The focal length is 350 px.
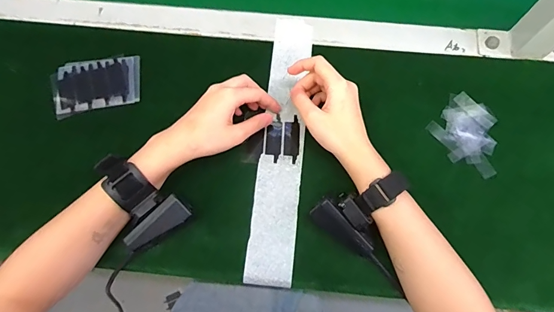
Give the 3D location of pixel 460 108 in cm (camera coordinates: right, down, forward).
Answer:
(22.4, -5.9, 42.3)

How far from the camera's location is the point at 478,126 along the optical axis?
1.360 ft

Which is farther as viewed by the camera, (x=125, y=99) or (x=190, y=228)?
(x=125, y=99)

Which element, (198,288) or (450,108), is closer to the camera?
(450,108)

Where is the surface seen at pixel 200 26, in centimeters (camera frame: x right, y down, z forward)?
(-10.1, -17.2, 46.2)

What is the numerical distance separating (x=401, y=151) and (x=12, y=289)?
41.2 centimetres

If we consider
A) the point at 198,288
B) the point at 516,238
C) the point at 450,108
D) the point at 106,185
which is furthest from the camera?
the point at 198,288

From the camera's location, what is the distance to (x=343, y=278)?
0.377 meters

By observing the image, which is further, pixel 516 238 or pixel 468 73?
pixel 468 73

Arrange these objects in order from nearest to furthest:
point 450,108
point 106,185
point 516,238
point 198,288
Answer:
point 106,185 → point 516,238 → point 450,108 → point 198,288

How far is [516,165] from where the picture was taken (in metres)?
0.404

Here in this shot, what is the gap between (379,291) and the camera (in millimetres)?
375

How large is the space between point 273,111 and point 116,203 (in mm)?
196

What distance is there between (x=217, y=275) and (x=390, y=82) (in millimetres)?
304

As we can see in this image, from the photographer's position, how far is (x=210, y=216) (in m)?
0.392

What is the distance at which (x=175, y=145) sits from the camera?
13.90 inches

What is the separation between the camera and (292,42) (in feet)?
1.484

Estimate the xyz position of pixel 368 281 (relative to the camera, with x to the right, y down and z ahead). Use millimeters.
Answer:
(97, 132, 376)

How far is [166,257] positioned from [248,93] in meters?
0.195

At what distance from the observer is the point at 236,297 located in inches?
19.69

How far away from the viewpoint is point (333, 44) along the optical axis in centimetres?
45.0

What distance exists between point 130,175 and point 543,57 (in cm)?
51.3

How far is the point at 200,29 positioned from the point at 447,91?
1.068 feet
